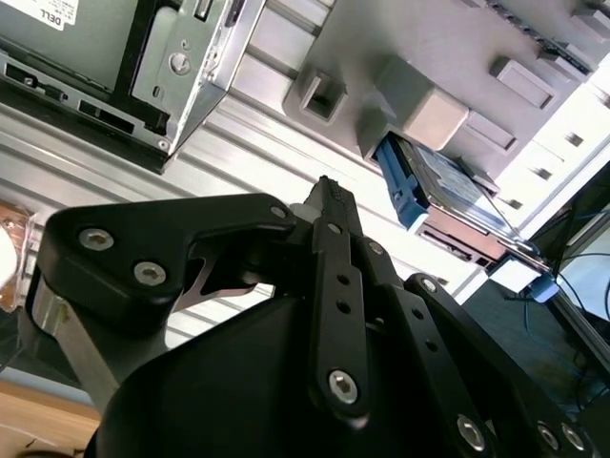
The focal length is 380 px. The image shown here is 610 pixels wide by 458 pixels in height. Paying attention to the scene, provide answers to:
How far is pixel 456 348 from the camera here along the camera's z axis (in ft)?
0.331

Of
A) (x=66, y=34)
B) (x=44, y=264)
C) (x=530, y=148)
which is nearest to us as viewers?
(x=44, y=264)

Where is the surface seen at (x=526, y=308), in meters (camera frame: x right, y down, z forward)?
(0.923, 0.339, 1.551)

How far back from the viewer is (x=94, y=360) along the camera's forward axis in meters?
0.068

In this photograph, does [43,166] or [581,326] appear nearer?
[43,166]

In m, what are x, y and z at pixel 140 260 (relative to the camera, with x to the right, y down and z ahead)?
(-0.033, 0.007, 0.076)

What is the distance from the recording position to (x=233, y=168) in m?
0.378

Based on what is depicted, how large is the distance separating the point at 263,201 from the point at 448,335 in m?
0.065

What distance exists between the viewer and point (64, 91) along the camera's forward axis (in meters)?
0.177

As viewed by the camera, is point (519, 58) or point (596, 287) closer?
point (519, 58)

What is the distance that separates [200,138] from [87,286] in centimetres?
31.3

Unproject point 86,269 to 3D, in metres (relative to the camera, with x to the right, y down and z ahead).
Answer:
(-0.040, 0.008, 0.069)

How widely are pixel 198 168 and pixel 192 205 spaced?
294 mm

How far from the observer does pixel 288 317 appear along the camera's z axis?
84mm

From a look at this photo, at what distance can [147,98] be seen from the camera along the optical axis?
6.93 inches

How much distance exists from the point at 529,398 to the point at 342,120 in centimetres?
29.4

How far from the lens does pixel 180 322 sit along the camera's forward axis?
48.8 cm

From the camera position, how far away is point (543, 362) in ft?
5.673

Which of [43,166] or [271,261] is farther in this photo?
[43,166]

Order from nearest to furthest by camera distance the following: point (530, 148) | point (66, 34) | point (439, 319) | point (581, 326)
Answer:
point (439, 319) < point (66, 34) < point (530, 148) < point (581, 326)

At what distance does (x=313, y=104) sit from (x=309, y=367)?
278 millimetres

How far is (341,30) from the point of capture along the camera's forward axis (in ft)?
1.004

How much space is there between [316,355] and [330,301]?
1.8cm
